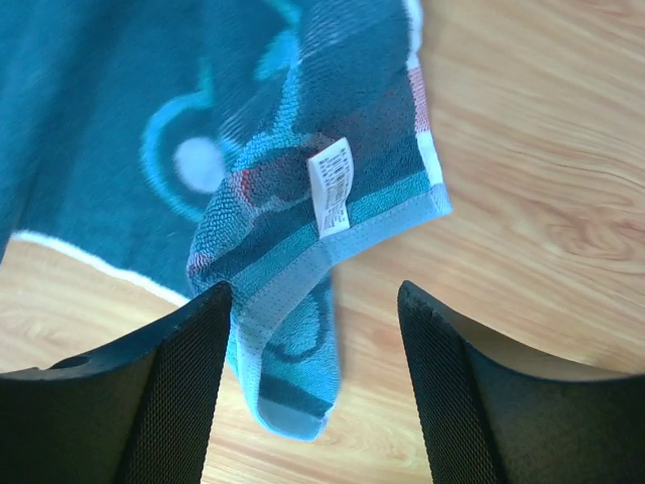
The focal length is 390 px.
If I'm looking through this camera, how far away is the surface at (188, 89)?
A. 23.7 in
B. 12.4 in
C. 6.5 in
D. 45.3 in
C

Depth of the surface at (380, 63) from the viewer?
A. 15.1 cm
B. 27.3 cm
A

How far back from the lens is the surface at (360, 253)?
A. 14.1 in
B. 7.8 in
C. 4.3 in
B

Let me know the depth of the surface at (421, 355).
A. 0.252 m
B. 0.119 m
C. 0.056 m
B

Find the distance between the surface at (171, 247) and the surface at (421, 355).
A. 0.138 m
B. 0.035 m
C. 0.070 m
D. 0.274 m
A

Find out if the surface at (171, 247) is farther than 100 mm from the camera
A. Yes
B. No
A

